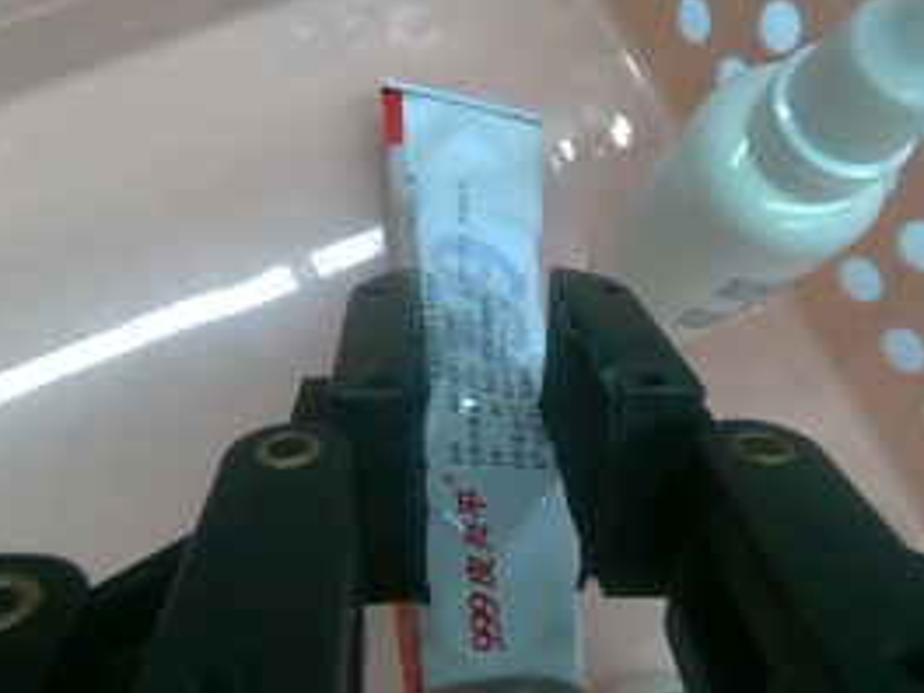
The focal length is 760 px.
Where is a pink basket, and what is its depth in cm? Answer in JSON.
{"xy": [54, 229], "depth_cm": 14.7}
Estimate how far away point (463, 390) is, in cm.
11.0
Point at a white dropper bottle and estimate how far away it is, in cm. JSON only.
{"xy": [785, 159], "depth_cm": 9.9}
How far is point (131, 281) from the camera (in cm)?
14.6
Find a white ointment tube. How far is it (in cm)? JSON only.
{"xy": [467, 176], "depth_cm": 12.5}
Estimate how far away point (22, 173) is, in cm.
14.8
